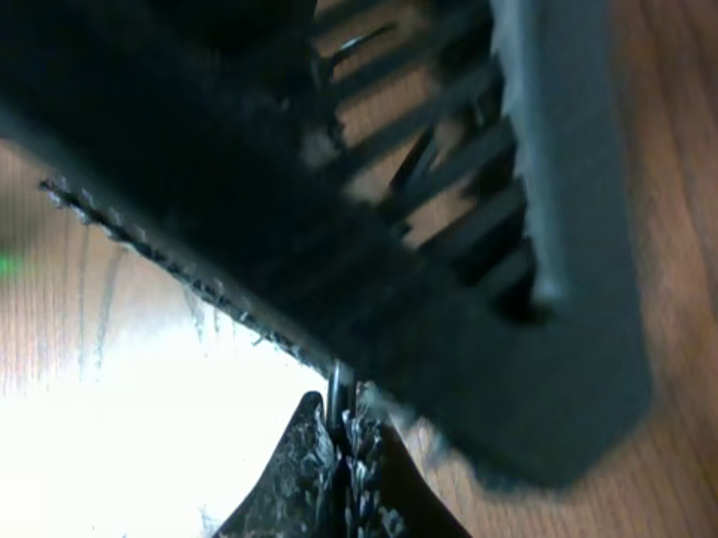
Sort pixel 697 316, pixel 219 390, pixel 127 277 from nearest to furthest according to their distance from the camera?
pixel 697 316, pixel 219 390, pixel 127 277

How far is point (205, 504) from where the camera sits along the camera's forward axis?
0.217 m

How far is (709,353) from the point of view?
0.559 ft

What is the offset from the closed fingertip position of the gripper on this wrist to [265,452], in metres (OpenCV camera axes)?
(-0.035, 0.047, 0.118)

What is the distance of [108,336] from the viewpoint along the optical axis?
0.251 meters

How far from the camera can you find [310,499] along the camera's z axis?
60 millimetres

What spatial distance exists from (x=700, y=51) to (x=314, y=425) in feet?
0.662

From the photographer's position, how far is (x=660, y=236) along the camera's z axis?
181 millimetres

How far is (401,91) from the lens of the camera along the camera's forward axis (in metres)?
0.221

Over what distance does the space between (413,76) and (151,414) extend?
20.4 centimetres

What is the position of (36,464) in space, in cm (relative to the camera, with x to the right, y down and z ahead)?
(-17.5, 10.6, 25.2)

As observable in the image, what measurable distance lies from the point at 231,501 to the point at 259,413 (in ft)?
0.135

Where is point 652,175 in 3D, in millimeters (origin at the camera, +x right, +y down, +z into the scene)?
(108, -35, 185)

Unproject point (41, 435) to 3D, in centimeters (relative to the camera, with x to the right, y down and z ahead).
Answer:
(-17.4, 9.2, 25.4)

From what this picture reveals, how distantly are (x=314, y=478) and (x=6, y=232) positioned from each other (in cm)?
31.6

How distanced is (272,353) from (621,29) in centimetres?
19.7

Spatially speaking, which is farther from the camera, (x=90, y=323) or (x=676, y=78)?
(x=90, y=323)

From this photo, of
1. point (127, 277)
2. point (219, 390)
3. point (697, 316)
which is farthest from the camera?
point (127, 277)

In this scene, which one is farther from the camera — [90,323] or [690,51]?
[90,323]

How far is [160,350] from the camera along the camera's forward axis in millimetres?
239

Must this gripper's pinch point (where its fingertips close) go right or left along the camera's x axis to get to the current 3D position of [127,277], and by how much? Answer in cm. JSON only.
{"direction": "left", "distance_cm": 11.8}

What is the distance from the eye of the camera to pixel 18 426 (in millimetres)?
260

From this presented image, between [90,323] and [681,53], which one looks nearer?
[681,53]

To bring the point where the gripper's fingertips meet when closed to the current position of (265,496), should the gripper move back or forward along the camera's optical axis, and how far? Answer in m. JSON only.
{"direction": "back", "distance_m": 0.034}

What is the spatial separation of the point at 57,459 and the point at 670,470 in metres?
0.279

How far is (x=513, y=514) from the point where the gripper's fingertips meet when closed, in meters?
0.119

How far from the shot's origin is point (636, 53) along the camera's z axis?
194 mm
